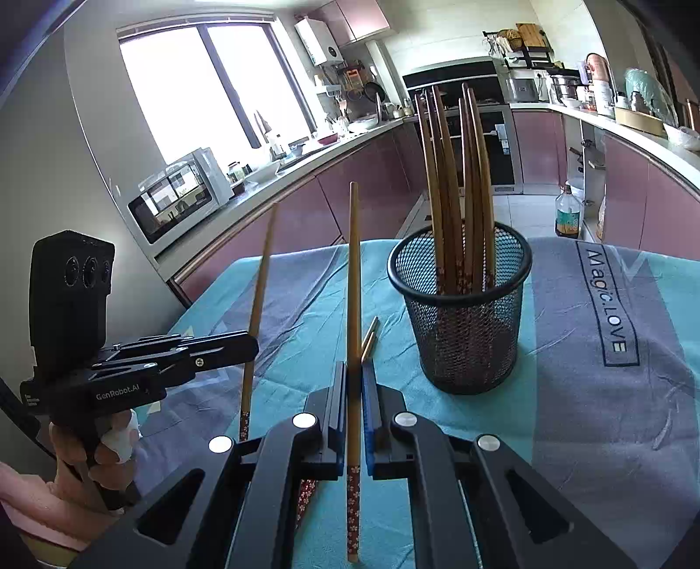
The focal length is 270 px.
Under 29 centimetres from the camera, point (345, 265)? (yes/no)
no
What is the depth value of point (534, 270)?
approximately 23 centimetres
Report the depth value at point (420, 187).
approximately 216 centimetres
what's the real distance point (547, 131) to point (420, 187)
approximately 124 centimetres
